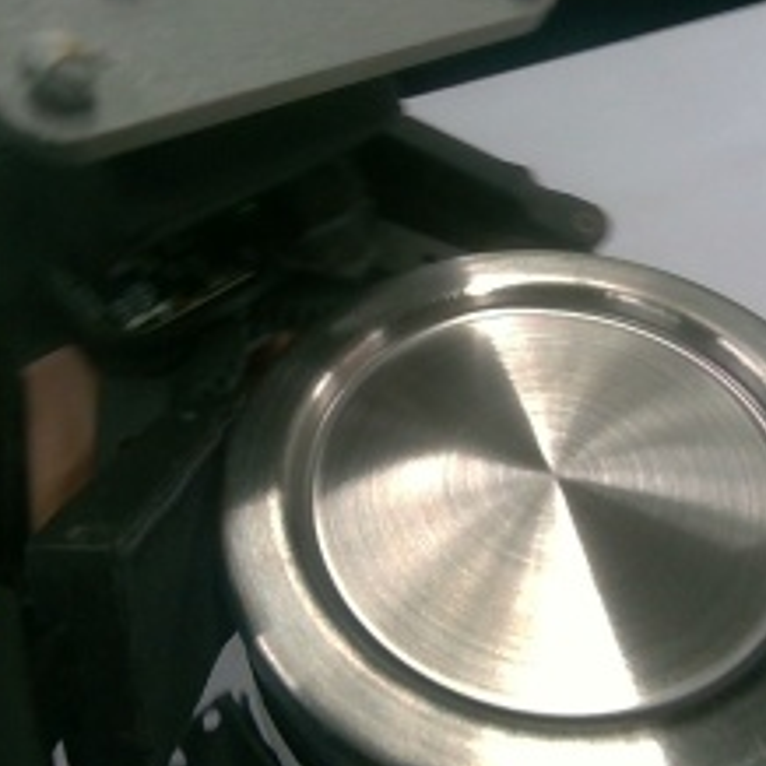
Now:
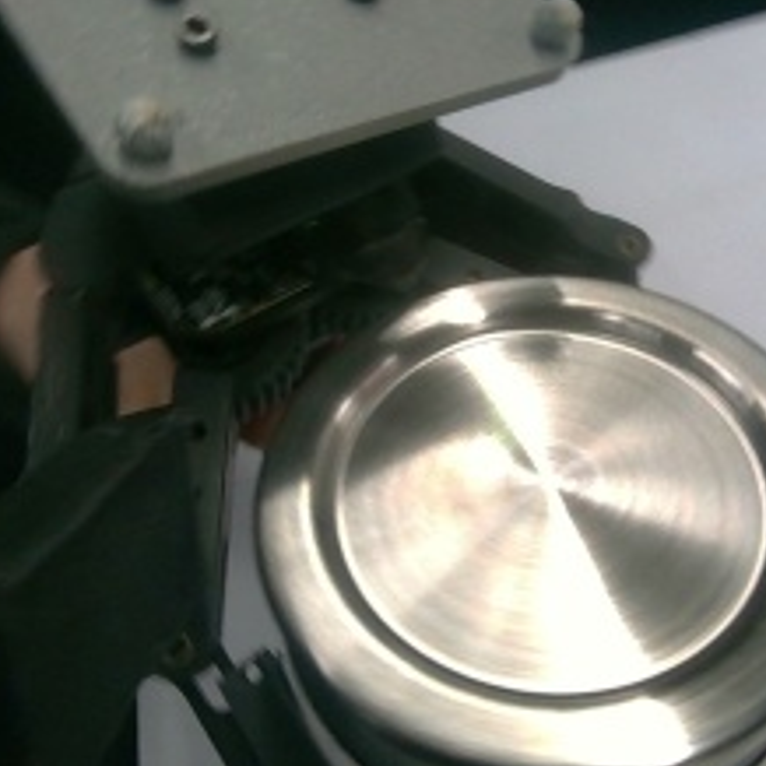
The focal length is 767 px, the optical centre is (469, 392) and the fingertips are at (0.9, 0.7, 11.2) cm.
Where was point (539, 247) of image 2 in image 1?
[493, 229]
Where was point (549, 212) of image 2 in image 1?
[502, 189]
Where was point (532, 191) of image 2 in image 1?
[482, 167]
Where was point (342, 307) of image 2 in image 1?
[286, 301]
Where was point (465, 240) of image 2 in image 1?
[415, 223]
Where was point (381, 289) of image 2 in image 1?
[329, 279]
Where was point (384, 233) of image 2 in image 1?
[330, 215]
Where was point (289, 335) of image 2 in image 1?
[227, 335]
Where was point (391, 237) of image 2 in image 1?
[338, 219]
